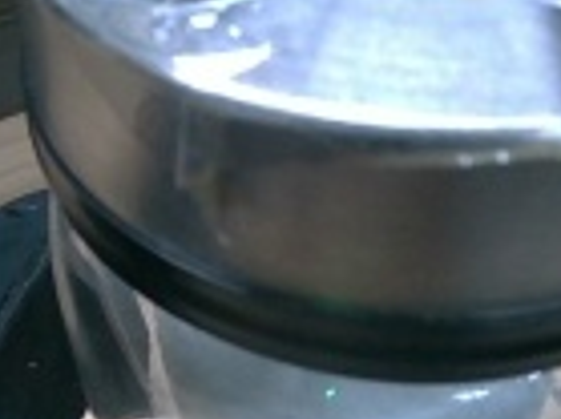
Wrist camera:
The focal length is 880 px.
How far apart are the spot at pixel [264, 344] and the spot at pixel [42, 388] in real space, point to point in cm? Answer in JSON.
=> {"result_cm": 3.5}
How much distance separates the camera from the spot at pixel [163, 259] in cm? Answer in JSON.
=> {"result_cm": 5.3}
What is the direct line distance between the spot at pixel [14, 380] and the spot at pixel [361, 271] in cm? Answer in JSON.
=> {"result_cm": 3.8}
Ranking the spot at pixel [163, 207] and the spot at pixel [14, 380] by distance from the camera, which comes out farther? Answer in JSON.
=> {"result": "spot at pixel [14, 380]"}
Which object has the greater depth, the spot at pixel [264, 344] or the spot at pixel [42, 388]? Answer in JSON.
=> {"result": "spot at pixel [42, 388]"}
